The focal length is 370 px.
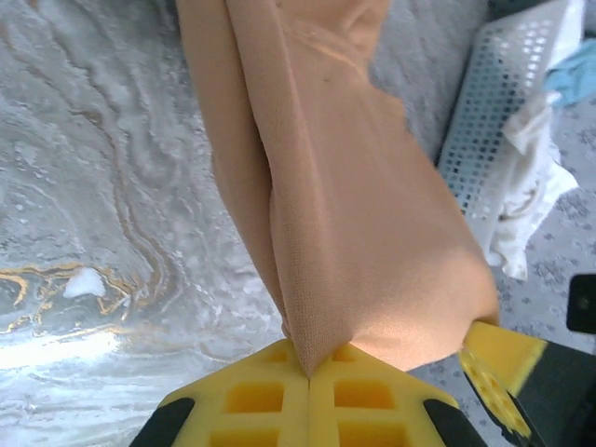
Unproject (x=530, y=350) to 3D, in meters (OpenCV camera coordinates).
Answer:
(0.122, 0.068, 0.193)

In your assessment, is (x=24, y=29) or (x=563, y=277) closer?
(x=24, y=29)

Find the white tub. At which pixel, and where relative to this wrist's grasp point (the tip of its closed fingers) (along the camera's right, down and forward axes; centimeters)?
(489, 130), offset (23.6, -15.3, 36.8)

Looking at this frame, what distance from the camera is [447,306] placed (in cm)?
18.1

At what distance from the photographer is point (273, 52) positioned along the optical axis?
0.318ft

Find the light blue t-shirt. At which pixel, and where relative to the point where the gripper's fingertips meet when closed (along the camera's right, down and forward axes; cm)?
(573, 79), offset (43.0, -26.5, 48.3)

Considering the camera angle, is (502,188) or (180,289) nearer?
(180,289)

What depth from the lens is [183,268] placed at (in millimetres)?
247

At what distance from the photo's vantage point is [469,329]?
212mm

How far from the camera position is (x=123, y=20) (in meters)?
0.179

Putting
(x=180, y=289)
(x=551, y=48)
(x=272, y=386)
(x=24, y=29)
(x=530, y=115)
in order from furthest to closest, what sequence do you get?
(x=551, y=48), (x=530, y=115), (x=180, y=289), (x=24, y=29), (x=272, y=386)

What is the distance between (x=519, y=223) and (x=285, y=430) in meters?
0.534

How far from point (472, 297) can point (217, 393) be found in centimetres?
17.7

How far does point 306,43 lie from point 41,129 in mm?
155

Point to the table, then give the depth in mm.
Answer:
(93, 186), 190 mm

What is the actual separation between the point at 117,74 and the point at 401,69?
29.7 centimetres

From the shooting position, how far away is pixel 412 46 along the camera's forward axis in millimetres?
389

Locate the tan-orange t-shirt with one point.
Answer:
(354,214)

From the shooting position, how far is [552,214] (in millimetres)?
607

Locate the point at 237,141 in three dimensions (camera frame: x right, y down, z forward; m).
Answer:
(-0.018, -0.022, 0.098)

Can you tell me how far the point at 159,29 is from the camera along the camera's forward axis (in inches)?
7.59
